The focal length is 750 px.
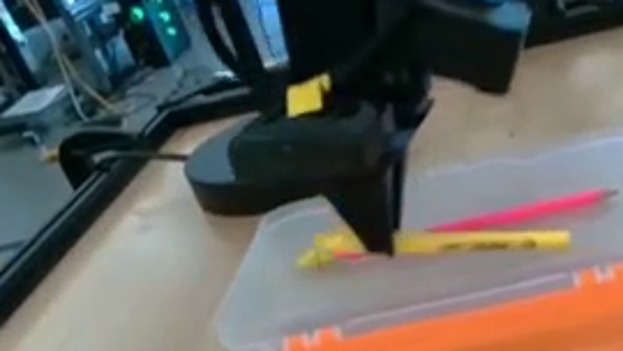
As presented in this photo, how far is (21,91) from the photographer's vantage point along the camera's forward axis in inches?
185.63

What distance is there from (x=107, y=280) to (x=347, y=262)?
19.4 centimetres

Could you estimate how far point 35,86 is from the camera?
4702 mm

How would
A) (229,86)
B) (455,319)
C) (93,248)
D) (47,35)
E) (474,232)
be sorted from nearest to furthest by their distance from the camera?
(455,319) < (474,232) < (93,248) < (229,86) < (47,35)

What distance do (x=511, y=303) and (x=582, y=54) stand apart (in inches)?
15.96

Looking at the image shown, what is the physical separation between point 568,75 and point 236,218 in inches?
11.41

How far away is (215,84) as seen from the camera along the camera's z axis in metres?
0.82

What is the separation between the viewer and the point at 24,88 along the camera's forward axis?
4.71 meters

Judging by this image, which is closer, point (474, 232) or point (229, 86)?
point (474, 232)

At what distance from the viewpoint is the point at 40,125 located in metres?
4.47

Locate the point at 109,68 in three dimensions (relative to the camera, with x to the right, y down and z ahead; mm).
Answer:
(-1111, -593, 4695)

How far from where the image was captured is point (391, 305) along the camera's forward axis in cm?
37.0

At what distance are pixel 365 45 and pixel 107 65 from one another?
453.6cm

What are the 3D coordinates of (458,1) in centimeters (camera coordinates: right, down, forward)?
(6.3, -7.3, 32.0)

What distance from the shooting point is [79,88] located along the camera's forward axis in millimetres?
4520

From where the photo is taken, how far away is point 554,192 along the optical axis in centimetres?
41.1

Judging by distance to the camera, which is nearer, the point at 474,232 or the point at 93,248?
the point at 474,232

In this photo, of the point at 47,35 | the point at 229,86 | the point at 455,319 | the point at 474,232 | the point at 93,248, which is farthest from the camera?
the point at 47,35

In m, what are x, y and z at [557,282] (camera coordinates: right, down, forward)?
(0.102, 0.044, 0.297)

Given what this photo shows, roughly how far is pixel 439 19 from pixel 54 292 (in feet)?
1.16

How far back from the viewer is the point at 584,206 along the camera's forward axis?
1.312 ft

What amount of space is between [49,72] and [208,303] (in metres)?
4.50
